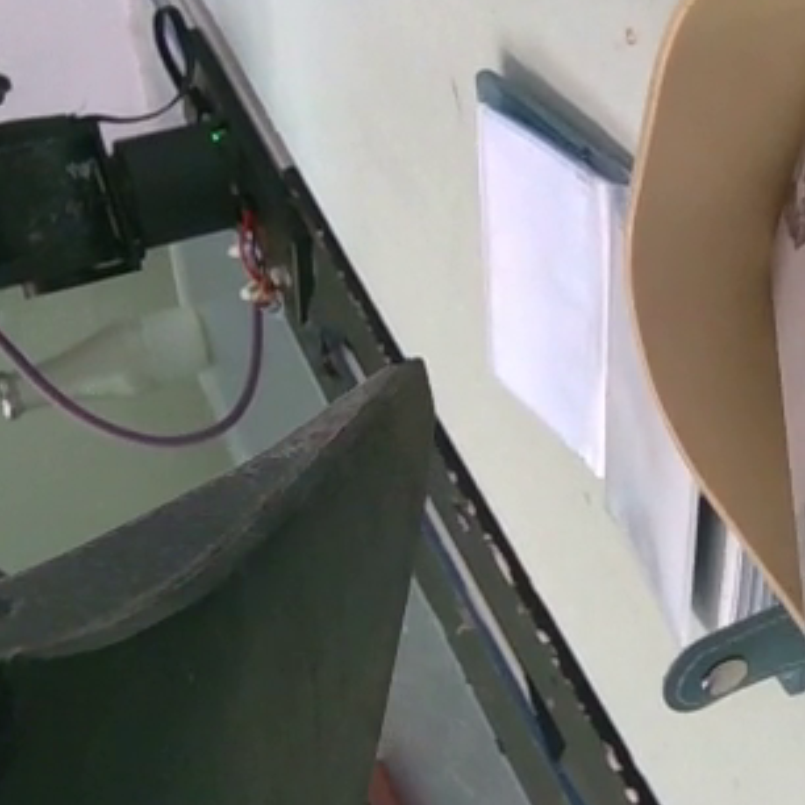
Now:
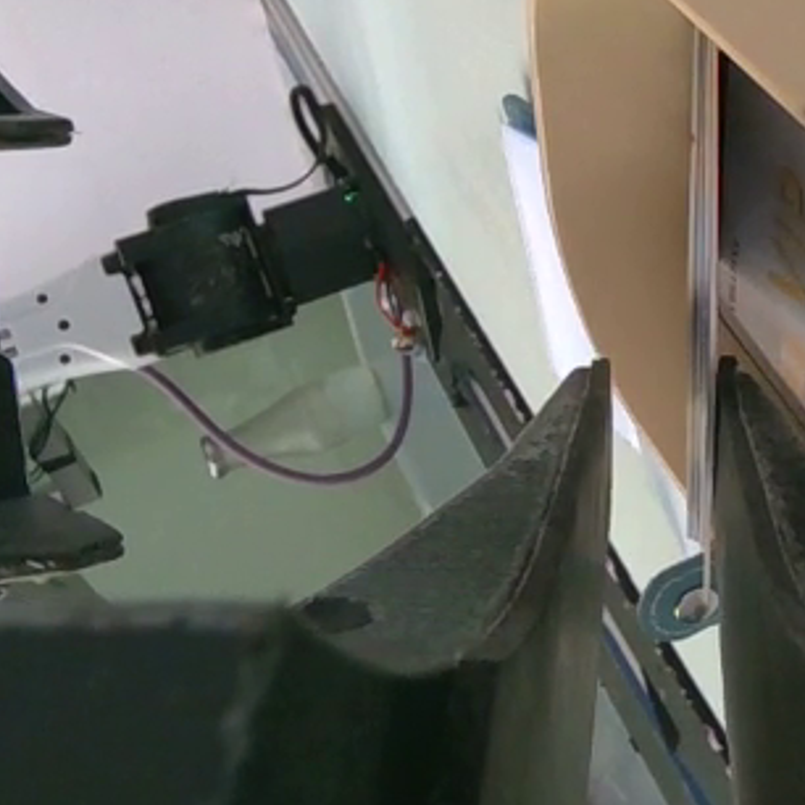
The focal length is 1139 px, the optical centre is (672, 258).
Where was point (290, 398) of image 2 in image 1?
[101, 336]
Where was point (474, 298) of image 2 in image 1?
[365, 265]
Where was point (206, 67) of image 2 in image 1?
out of view
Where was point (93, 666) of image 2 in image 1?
on the gripper
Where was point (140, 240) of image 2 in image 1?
out of view
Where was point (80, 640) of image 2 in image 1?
on the gripper
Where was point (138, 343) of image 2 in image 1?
out of view
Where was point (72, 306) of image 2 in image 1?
out of view
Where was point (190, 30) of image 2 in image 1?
out of view
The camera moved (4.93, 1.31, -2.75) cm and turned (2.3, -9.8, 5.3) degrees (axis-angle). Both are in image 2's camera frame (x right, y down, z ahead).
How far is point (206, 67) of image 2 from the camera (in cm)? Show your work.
Match in image 1: out of view, so can't triangulate
Depth ≈ 92.0 cm
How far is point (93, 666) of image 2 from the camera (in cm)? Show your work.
Match in image 1: it moves with the camera, so can't triangulate
Depth ≈ 3.2 cm
